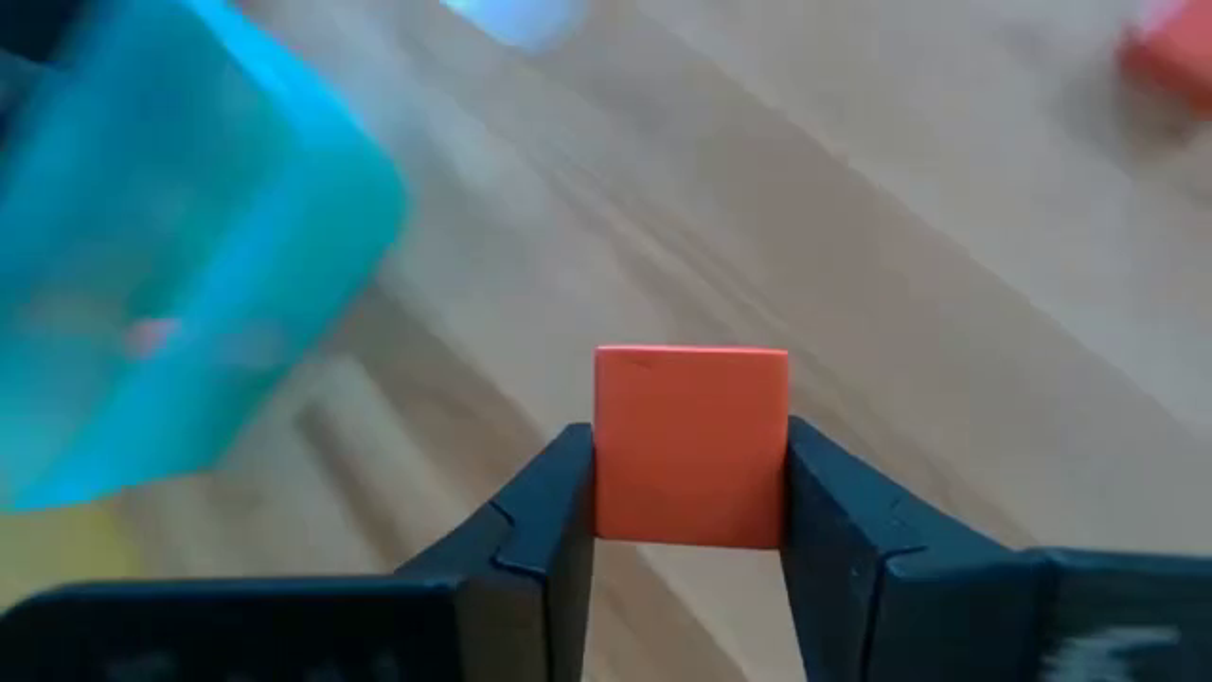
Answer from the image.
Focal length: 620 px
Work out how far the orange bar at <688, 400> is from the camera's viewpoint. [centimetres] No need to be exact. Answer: About 9 centimetres.
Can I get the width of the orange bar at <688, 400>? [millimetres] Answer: About 29 millimetres.
